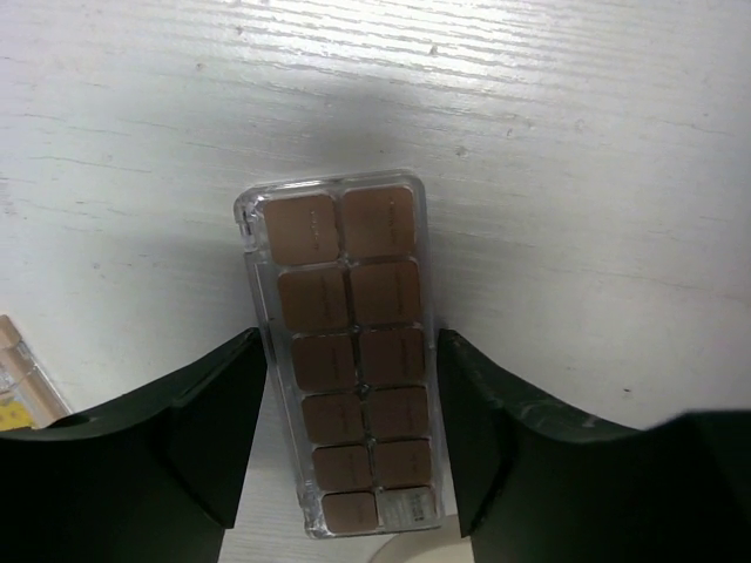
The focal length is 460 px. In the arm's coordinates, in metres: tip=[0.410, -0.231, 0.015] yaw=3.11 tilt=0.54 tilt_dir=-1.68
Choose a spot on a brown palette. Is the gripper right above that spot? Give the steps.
Brown palette: pixel (343, 353)
Going straight down, the gripper lands at: (350, 337)
Error right in the image: about -0.002 m
Error up in the image: about 0.000 m
Image right, in the arm's axes = (cos(yaw), sin(yaw)) = (cos(3.11), sin(3.11)) = (-1.000, 0.032)
Image up, in the arm's axes = (-sin(yaw), cos(yaw)) = (-0.032, -1.000)
Move = error right * image right + error up * image up = -0.002 * (-1.000, 0.032) + 0.000 * (-0.032, -1.000) = (0.002, 0.000) m
New position = tip + move = (0.410, -0.231) + (0.002, 0.000) = (0.412, -0.231) m
Distance to move = sqrt(0.002^2 + 0.000^2) = 0.002 m
Lined up (within 0.02 m)? 0.002 < 0.02, so yes
